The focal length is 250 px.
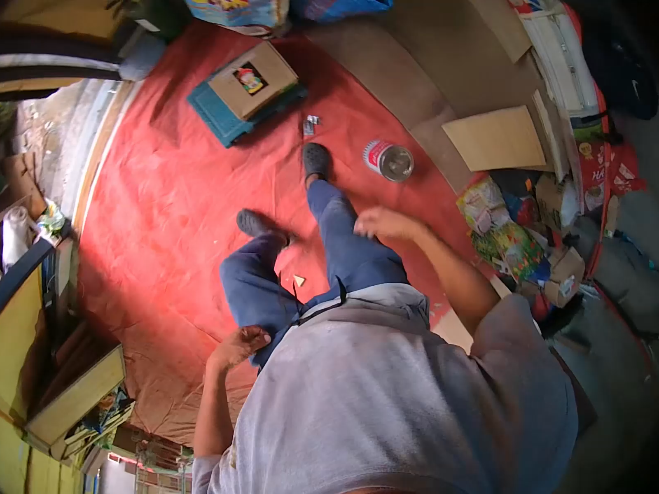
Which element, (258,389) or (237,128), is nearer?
(258,389)

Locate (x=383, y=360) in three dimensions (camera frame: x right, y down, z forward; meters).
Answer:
(0.059, 0.118, 0.242)

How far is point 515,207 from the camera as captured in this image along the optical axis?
4.246 ft

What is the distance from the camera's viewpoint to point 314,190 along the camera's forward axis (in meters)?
0.996

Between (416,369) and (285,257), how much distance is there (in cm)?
116.5

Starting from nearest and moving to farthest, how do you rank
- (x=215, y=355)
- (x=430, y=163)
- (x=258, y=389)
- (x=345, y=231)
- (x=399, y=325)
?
(x=258, y=389) → (x=399, y=325) → (x=215, y=355) → (x=345, y=231) → (x=430, y=163)

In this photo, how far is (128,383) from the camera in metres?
1.532

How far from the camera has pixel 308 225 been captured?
4.172ft

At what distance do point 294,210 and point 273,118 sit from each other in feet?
1.496

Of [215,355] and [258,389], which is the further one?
[215,355]

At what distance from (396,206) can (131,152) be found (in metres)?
1.391

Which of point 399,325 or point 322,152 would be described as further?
point 322,152

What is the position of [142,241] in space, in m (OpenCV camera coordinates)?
(-0.974, -0.035, 1.069)

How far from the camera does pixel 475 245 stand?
1542 mm

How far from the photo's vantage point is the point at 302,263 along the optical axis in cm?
140.5

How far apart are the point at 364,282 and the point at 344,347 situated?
0.777 feet

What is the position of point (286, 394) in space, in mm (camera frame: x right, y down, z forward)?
(-48, 174, 261)

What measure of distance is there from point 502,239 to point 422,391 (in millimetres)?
1309

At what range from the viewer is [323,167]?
1126mm

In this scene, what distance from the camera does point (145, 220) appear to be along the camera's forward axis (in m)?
1.020

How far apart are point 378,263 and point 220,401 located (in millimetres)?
444

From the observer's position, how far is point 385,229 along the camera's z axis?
1.715 ft

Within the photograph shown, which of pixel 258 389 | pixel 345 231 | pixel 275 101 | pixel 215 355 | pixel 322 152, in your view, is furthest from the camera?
pixel 322 152
